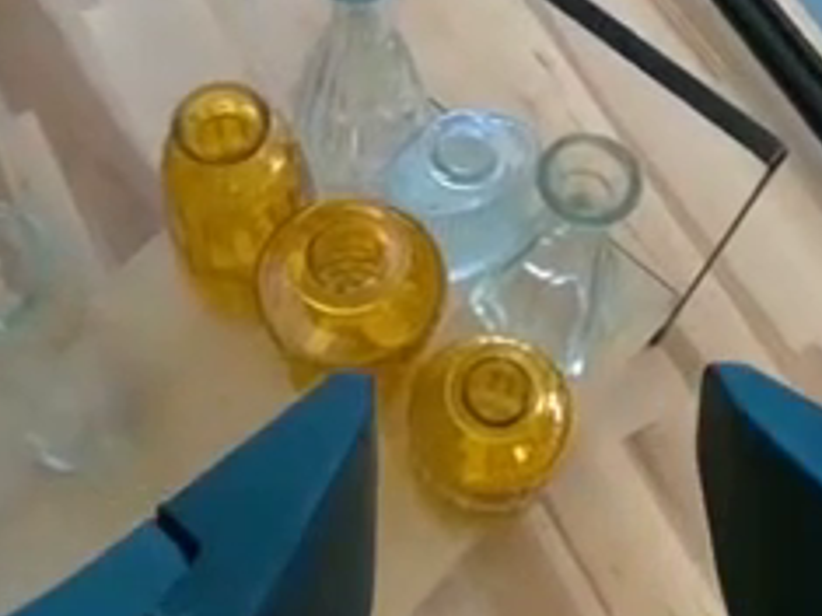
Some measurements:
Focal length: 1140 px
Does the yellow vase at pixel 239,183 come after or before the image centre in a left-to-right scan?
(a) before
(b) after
(a)
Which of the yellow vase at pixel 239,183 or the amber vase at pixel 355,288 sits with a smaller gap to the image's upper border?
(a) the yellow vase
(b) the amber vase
(a)
